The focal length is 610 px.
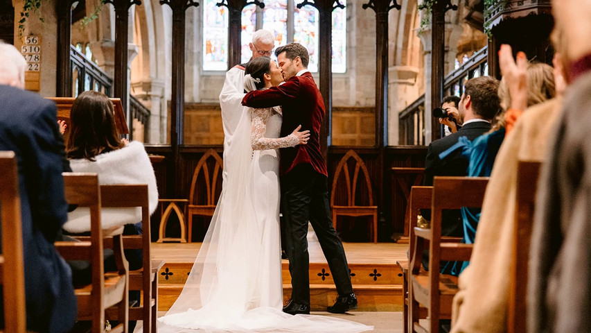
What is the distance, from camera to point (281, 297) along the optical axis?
3.79 metres

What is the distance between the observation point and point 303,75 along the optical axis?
12.8 feet

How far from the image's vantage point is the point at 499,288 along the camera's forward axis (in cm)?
159

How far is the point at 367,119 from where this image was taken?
36.8ft

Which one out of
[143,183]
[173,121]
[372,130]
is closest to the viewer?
[143,183]

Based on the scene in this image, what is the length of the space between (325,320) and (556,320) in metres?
2.57

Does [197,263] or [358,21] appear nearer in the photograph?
[197,263]

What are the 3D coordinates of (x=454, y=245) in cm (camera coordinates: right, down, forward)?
(63, 31, 239)

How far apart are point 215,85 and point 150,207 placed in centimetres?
1047

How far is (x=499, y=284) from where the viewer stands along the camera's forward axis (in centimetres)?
159

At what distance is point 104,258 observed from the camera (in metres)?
2.64

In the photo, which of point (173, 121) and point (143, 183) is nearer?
point (143, 183)

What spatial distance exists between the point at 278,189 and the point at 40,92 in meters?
3.87

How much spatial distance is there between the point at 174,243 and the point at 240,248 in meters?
2.70

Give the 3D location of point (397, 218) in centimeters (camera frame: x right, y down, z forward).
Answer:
(116, 59, 691)

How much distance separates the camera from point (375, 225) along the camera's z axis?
21.4ft

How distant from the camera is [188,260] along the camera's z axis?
477 centimetres

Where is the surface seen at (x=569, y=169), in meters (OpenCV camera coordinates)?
(0.50, 0.01, 1.12)

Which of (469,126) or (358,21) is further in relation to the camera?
(358,21)

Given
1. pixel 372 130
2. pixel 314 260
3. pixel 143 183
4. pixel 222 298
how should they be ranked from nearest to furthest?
pixel 143 183 → pixel 222 298 → pixel 314 260 → pixel 372 130

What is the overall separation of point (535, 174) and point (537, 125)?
0.41ft

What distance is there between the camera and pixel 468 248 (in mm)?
2369

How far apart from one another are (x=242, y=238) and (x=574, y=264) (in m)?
2.93
